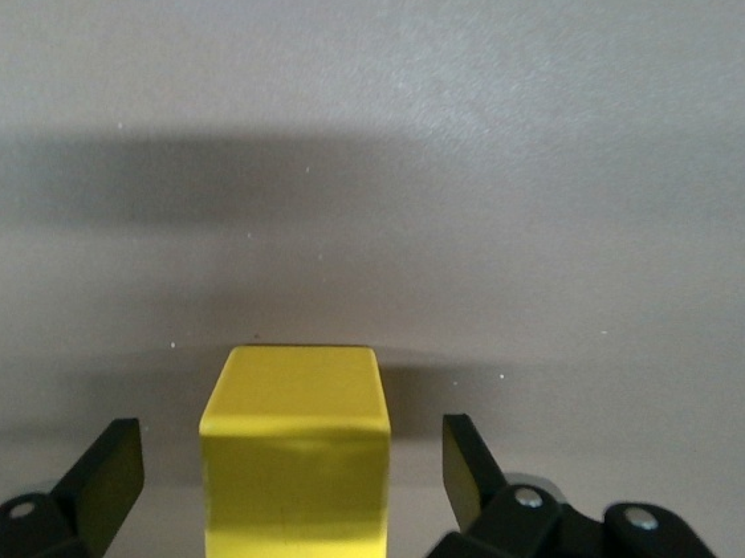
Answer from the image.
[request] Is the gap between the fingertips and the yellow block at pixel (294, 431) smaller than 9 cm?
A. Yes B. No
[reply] A
